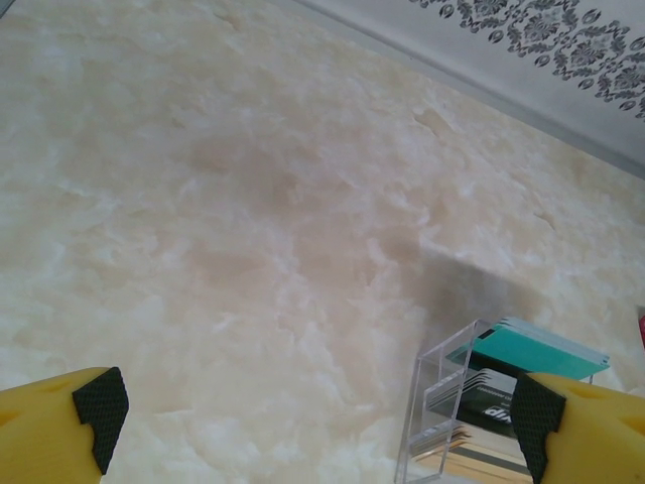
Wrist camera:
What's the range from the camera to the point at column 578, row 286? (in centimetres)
The camera is separated from the point at column 578, row 286 by 38.8 centimetres.
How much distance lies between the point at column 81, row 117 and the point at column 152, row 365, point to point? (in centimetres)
The segment joining the point at column 81, row 117 and the point at column 152, row 365 has a length of 18.8 centimetres.
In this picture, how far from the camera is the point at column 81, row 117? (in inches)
The point at column 81, row 117 appears at a camera distance of 11.4 inches.
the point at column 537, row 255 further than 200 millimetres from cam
Yes
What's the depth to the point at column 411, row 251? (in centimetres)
Relative to the camera, the point at column 411, row 251 sits at a depth of 34.1 centimetres.
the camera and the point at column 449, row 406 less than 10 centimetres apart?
No
